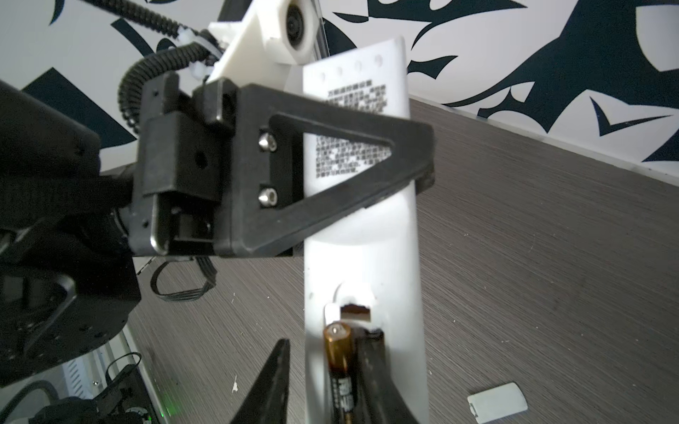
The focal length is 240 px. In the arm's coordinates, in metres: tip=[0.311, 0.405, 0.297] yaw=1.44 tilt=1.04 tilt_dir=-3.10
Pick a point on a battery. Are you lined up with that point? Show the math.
Battery: pixel (340, 355)
Spot straight below the gripper: (322, 350)
Offset right in the picture ≈ 0.009 m
Offset up in the picture ≈ -0.002 m
Picture right, in the arm's axes = (cos(yaw), sin(yaw)) = (cos(1.44), sin(1.44)) = (0.130, 0.991)
Picture up, in the arm's axes = (-sin(yaw), cos(yaw)) = (-0.991, 0.130)
Move = offset right × picture right + offset up × picture up = 0.009 × (0.130, 0.991) + (-0.002) × (-0.991, 0.130) = (0.003, 0.009) m
Goal = tip + move = (0.311, 0.405) + (0.003, 0.009) = (0.314, 0.414) m
Length of the move = √(0.003² + 0.009²) = 0.009 m
Lined up (within 0.02 m)? 0.009 < 0.02, so yes
